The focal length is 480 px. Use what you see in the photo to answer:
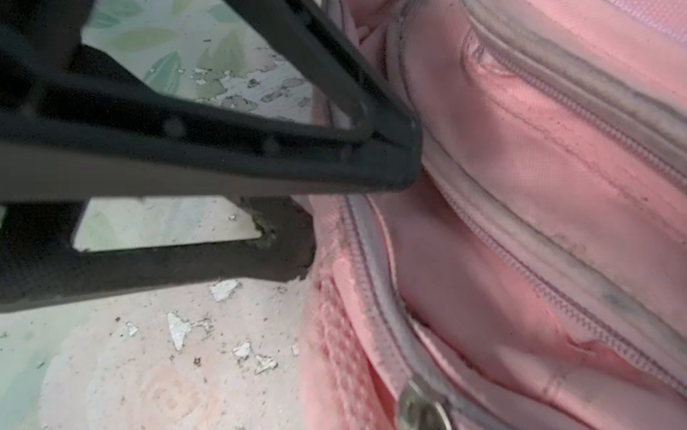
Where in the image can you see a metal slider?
[422,424]

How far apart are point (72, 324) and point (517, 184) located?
0.669 ft

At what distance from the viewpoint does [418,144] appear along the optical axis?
0.318 ft

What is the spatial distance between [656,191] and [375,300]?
0.08 meters

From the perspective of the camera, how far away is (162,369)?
21.5cm

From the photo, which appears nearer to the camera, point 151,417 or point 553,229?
point 553,229

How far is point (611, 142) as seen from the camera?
0.12m

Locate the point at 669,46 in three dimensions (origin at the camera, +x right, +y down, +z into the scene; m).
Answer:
(0.092, -0.044, 0.122)

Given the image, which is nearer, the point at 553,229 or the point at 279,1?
the point at 279,1

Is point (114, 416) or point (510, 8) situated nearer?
point (510, 8)

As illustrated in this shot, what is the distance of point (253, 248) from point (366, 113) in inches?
2.39

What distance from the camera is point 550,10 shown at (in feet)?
0.44

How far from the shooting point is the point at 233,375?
206mm

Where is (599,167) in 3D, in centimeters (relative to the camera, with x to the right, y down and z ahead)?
(6.9, -1.2, 12.0)

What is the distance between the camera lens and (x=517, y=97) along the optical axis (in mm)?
133

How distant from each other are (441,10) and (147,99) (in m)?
0.12

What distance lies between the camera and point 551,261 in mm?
118

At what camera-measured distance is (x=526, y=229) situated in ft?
0.40
